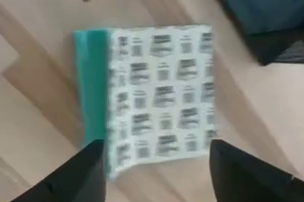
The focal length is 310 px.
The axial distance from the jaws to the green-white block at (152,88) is eight centimetres.
